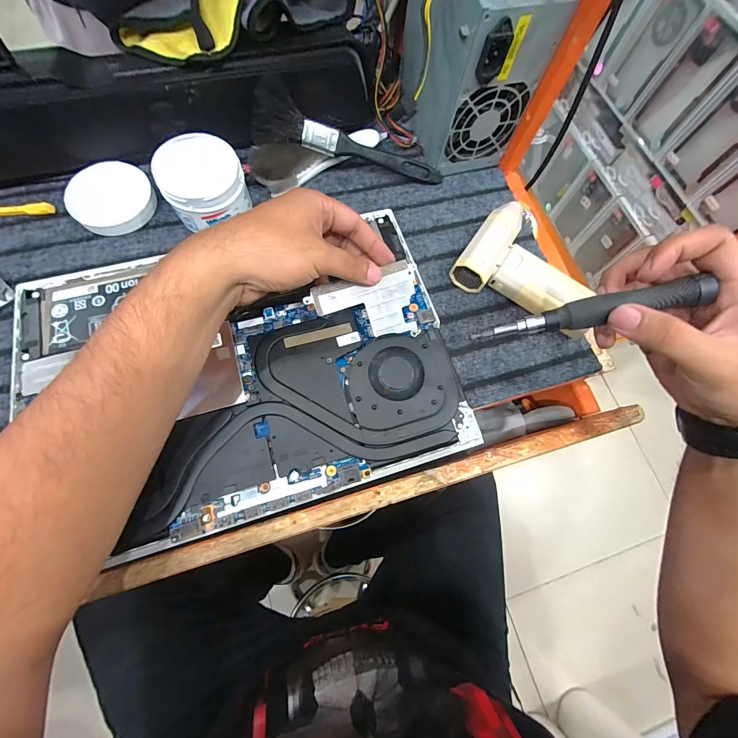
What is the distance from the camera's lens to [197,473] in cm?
26.1

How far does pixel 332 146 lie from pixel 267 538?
0.382m

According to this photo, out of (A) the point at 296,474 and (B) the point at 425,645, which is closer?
(A) the point at 296,474

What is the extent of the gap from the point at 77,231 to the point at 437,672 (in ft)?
1.758

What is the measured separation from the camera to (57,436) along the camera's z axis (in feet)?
0.550

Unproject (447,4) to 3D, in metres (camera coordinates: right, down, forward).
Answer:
(0.066, -0.308, 0.286)

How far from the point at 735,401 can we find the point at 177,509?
379 mm

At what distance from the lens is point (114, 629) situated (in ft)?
1.409

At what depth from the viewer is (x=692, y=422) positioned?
25.3 cm

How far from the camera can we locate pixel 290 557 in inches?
33.68

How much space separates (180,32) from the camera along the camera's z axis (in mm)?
325

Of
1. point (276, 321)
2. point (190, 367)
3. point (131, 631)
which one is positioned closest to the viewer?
point (190, 367)

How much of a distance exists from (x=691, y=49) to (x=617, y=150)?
0.629 ft

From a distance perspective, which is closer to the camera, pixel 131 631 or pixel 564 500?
pixel 131 631

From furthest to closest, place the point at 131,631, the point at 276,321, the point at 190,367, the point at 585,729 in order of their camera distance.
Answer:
the point at 585,729, the point at 131,631, the point at 276,321, the point at 190,367

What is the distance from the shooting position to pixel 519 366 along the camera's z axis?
0.329 m

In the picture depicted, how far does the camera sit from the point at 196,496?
0.254 meters

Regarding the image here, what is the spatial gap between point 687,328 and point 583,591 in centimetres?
105.4

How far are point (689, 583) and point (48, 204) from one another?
2.197ft

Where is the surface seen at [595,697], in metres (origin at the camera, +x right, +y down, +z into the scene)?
(0.566, 0.820, 0.844)

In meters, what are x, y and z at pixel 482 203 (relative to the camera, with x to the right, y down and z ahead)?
(0.129, -0.188, 0.385)

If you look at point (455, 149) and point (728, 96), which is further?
point (728, 96)

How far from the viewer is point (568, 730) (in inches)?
33.23
